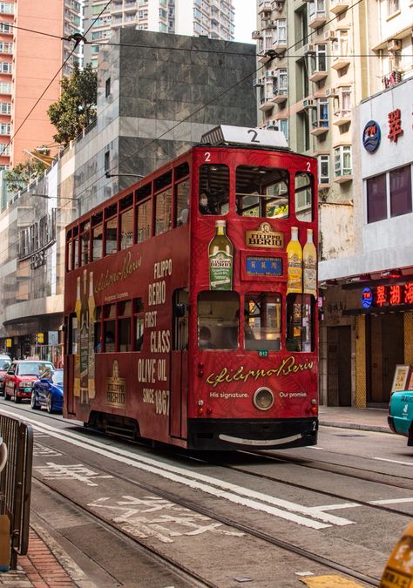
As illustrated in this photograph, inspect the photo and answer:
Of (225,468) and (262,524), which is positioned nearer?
(262,524)

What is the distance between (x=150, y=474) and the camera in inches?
458

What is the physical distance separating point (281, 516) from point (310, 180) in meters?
6.22

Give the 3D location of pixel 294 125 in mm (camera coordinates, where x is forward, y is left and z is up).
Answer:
(40906, -4144, 7959)

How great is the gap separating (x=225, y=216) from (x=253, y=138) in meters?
1.41

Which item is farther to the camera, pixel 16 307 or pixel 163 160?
pixel 16 307

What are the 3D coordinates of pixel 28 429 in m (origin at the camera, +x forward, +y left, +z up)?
(6.49, 1.34, -1.02)

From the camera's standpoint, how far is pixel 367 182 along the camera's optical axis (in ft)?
88.9

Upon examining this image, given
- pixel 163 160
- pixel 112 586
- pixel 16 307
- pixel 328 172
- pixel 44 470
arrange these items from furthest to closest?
1. pixel 16 307
2. pixel 163 160
3. pixel 328 172
4. pixel 44 470
5. pixel 112 586

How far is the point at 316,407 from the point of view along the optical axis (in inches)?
496

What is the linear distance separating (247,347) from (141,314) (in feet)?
8.46

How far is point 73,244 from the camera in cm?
1866

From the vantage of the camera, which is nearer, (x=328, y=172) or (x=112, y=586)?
(x=112, y=586)

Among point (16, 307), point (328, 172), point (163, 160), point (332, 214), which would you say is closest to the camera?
point (332, 214)

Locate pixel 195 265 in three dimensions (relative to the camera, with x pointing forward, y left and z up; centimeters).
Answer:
(1216, 15, 40)

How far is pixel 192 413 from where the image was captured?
1198 cm

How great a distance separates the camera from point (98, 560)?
6.88 meters

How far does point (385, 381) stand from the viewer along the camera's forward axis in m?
27.8

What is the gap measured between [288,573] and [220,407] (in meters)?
5.84

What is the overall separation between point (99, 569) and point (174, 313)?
608 centimetres

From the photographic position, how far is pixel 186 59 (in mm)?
55000

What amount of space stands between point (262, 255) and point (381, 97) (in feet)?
51.4

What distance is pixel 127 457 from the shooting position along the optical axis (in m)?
13.6
